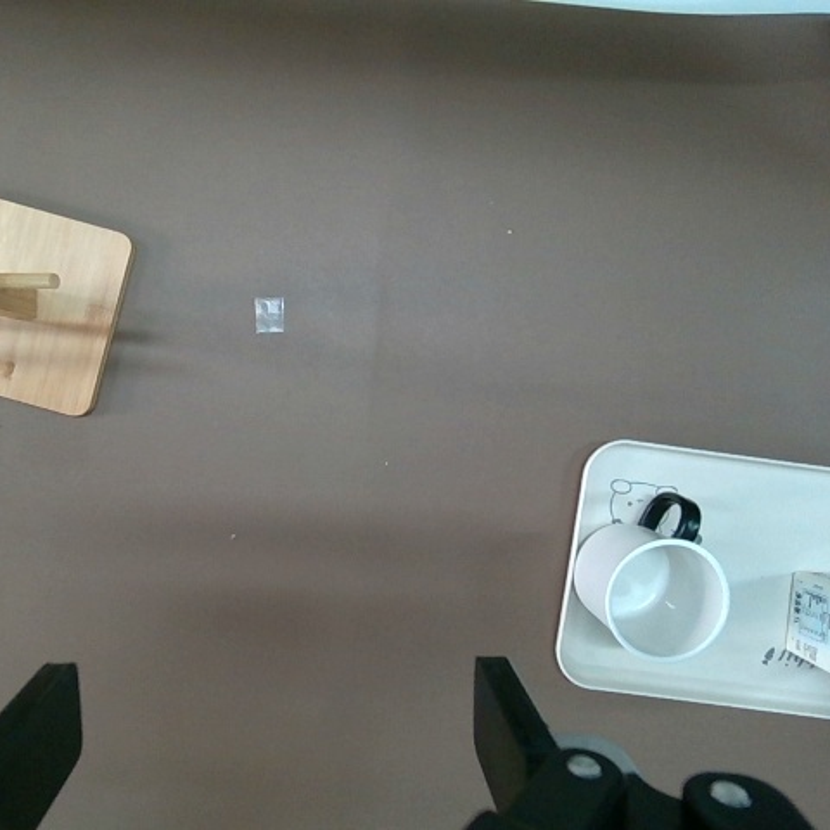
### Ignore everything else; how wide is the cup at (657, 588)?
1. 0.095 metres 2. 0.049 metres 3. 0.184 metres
1.

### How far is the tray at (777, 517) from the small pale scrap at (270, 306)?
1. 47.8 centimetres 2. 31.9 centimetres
1.

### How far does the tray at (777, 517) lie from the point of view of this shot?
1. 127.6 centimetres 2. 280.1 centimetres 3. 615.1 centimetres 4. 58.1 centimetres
4.

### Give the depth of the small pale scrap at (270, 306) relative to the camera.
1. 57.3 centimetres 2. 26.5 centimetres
1.

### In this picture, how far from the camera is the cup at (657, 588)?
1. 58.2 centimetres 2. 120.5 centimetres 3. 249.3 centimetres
1.

